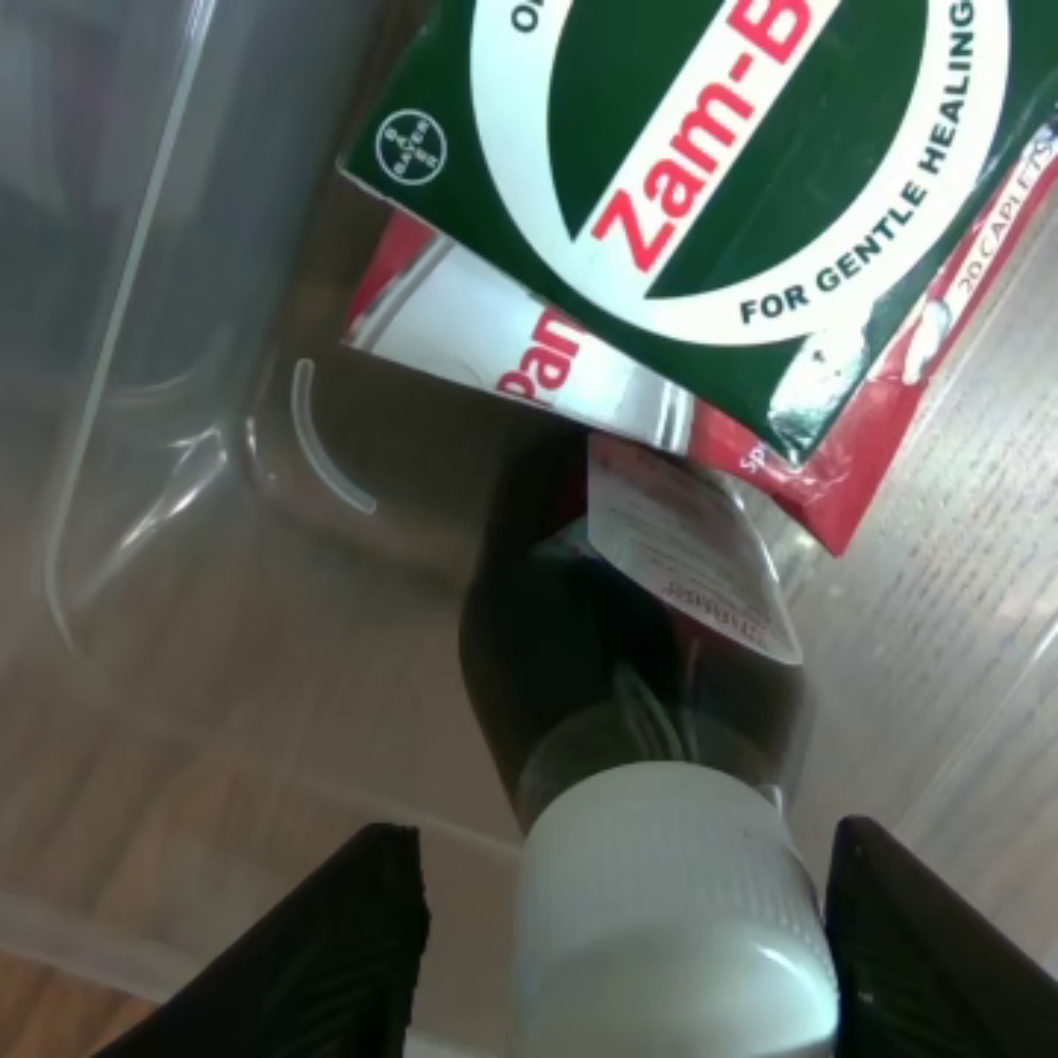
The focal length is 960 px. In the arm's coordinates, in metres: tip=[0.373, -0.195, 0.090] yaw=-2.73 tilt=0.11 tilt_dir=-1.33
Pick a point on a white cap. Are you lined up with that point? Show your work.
White cap: at (671, 959)
Where the gripper would land: (589, 868)
Offset right in the picture ≈ 0.005 m
Offset up in the picture ≈ 0.007 m (as if seen from straight overhead; perspective puts the point's pixel below the landing spot)
Picture right, in the arm's axes = (cos(yaw), sin(yaw)) = (cos(-2.73), sin(-2.73)) = (-0.916, -0.400)
Picture up, in the arm's axes = (-sin(yaw), cos(yaw)) = (0.400, -0.916)
Move = offset right × picture right + offset up × picture up = 0.005 × (-0.916, -0.400) + 0.007 × (0.400, -0.916) = (-0.002, -0.008) m
New position = tip + move = (0.373, -0.195) + (-0.002, -0.008) = (0.371, -0.203) m
Length of the move = √((-0.002)² + (-0.008)²) = 0.008 m
Lined up (within 0.02 m)? 0.008 < 0.02, so yes
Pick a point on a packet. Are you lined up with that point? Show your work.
Packet: at (712, 163)
Where the gripper would land: (589, 868)
Offset right in the picture ≈ 0.013 m
Offset up in the picture ≈ 0.066 m
Picture right, in the arm's axes = (cos(yaw), sin(yaw)) = (cos(-2.73), sin(-2.73)) = (-0.916, -0.400)
Picture up, in the arm's axes = (-sin(yaw), cos(yaw)) = (0.400, -0.916)
Move = offset right × picture right + offset up × picture up = 0.013 × (-0.916, -0.400) + 0.066 × (0.400, -0.916) = (0.014, -0.066) m
New position = tip + move = (0.373, -0.195) + (0.014, -0.066) = (0.387, -0.261) m
Length of the move = √(0.014² + (-0.066)²) = 0.067 m
Lined up (within 0.02 m)? 0.067 ≥ 0.02, so no
